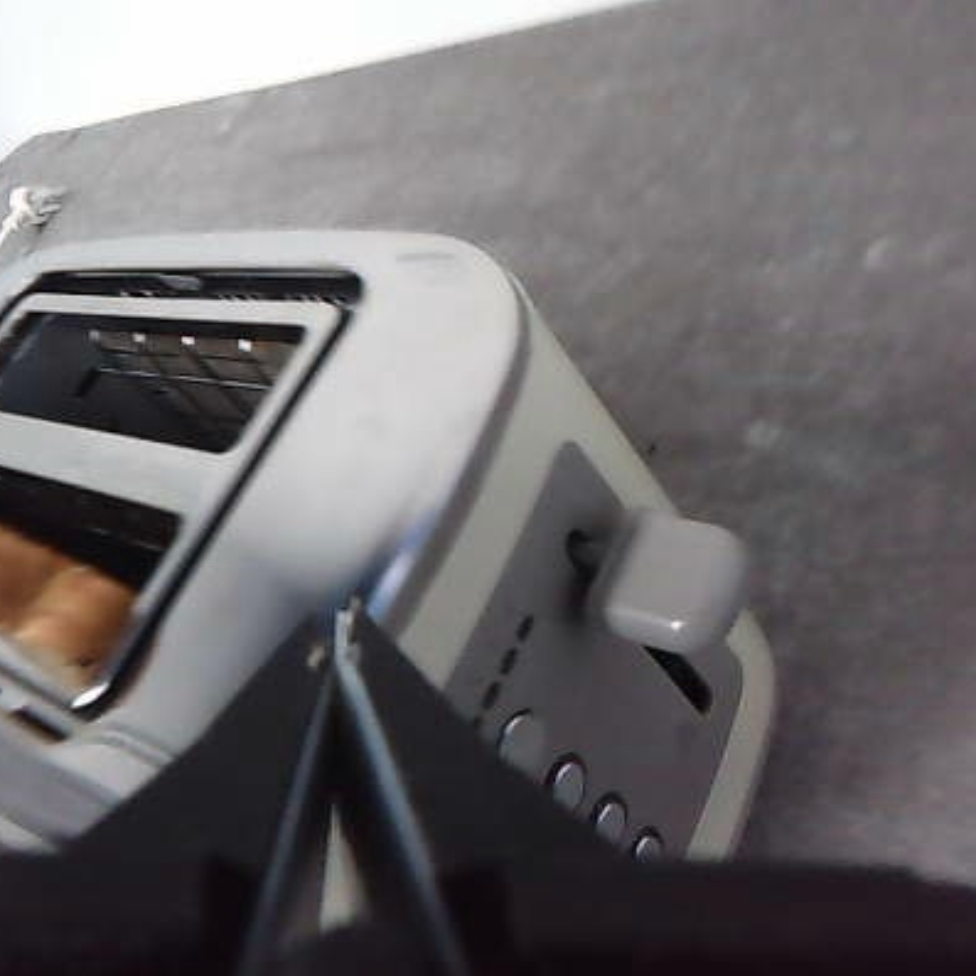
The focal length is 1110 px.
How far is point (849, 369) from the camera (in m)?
0.383
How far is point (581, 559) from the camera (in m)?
0.225
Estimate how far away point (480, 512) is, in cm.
20.6
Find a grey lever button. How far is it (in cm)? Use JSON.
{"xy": [667, 574], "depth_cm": 21.6}
